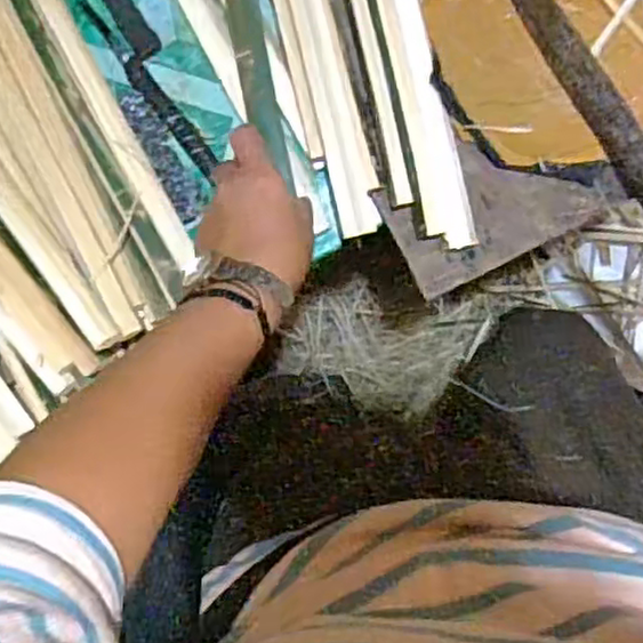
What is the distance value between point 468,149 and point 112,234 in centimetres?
26.7

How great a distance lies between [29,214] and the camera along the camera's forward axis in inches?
21.22

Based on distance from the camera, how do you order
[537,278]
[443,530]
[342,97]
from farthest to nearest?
1. [537,278]
2. [342,97]
3. [443,530]

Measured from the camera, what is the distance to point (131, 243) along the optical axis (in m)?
0.558

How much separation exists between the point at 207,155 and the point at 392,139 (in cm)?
14.6

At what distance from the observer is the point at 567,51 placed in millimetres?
542

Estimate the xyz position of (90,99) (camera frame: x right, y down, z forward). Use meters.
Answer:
(-0.170, -0.163, 0.562)

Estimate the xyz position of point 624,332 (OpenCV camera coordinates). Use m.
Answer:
(0.345, 0.012, 0.899)

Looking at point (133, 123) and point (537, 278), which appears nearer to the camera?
point (133, 123)

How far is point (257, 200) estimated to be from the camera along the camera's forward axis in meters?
0.495

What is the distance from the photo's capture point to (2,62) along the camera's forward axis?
0.560 m

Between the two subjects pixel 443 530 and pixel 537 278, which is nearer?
pixel 443 530

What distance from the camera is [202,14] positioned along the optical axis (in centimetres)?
59.0

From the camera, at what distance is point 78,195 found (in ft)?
1.806

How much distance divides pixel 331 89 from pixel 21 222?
238 millimetres

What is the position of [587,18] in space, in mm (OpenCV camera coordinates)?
(190, -216, 549)

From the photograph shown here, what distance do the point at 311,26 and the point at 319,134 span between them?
76 millimetres

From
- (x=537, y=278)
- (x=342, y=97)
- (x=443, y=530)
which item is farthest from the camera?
(x=537, y=278)

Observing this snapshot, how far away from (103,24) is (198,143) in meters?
0.123

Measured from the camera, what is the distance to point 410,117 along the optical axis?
0.553 m

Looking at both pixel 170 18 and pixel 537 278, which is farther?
pixel 537 278

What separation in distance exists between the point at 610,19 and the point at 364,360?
54.7 cm

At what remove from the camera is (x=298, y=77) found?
56.0cm
